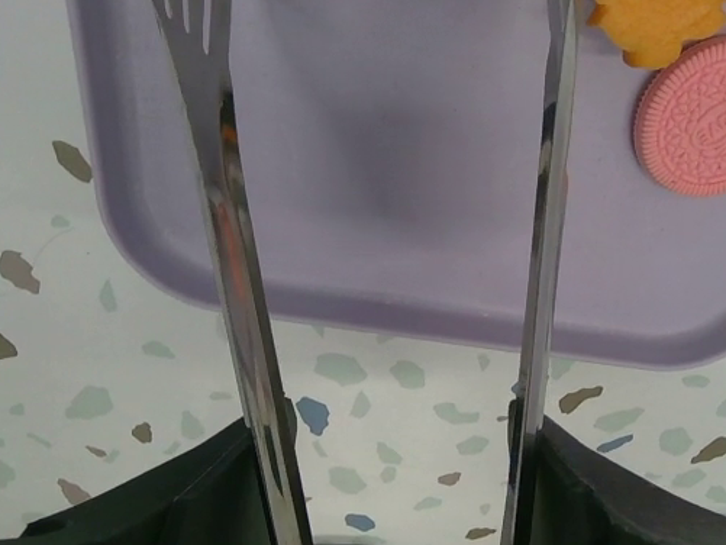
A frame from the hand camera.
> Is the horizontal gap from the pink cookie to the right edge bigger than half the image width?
no
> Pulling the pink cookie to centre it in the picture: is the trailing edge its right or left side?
right
